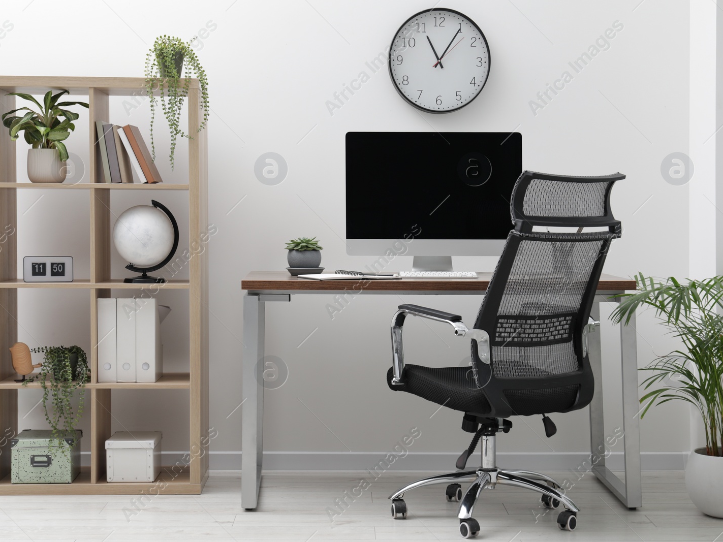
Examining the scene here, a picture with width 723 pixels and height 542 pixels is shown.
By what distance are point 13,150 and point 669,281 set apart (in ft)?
10.1

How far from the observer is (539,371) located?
223 centimetres

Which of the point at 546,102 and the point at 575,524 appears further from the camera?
the point at 546,102

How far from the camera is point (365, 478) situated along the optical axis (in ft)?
9.92

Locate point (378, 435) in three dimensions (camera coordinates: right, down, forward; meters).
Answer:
(0.08, 0.79, 3.15)

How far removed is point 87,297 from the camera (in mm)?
3131

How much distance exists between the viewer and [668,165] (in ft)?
10.2

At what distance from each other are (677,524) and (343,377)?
5.00 feet

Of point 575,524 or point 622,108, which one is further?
point 622,108

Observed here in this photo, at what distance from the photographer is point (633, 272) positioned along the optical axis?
3.15m

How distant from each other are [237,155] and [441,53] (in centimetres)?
108

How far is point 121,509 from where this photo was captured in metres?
2.61

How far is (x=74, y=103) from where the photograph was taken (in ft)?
9.31

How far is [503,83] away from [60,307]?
7.72ft

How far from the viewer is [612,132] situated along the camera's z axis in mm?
3112

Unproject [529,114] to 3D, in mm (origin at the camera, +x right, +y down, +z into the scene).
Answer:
(803, -749, 3117)

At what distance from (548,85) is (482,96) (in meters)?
0.32

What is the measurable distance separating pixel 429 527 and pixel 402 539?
14 centimetres

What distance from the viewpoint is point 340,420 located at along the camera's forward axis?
10.3 ft

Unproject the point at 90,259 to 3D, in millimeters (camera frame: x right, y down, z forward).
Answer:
(-1143, -47, 2782)
